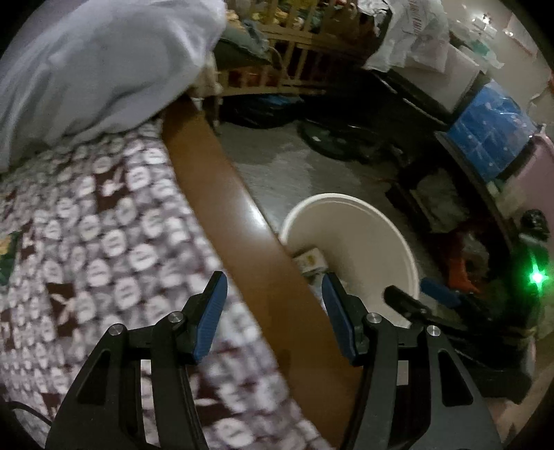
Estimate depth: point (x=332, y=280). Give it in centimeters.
I'd say 10.7cm.

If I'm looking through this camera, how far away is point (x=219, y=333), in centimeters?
Roughly 12.6cm from the viewpoint.

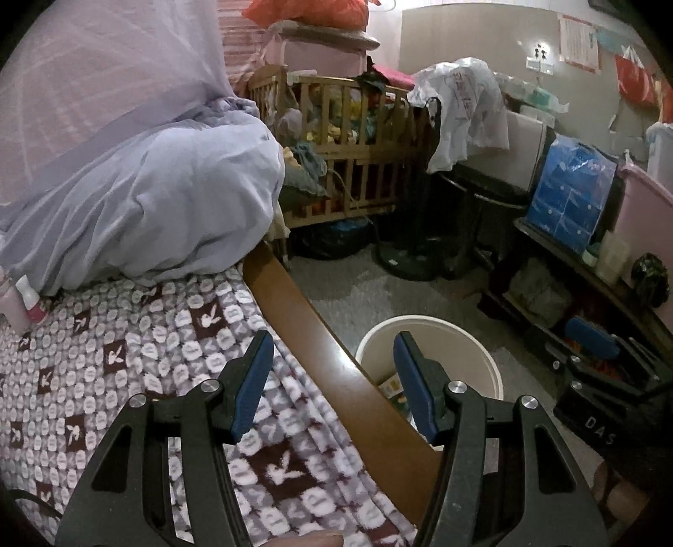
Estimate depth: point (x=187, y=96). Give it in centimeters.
I'd say 42.7cm.

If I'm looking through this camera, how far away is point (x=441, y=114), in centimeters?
Roughly 73.9cm from the viewpoint.

